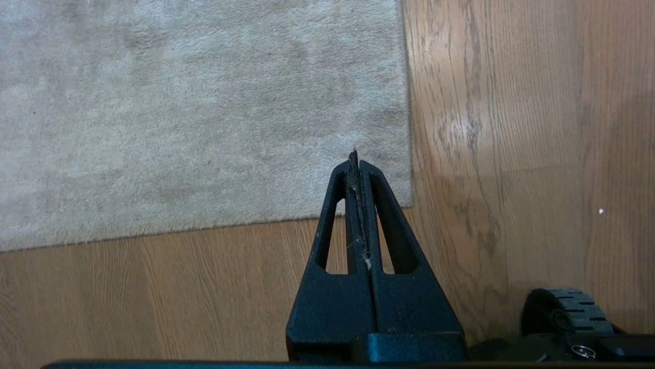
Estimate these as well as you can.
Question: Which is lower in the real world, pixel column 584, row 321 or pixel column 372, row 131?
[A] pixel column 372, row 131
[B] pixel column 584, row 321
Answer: [A] pixel column 372, row 131

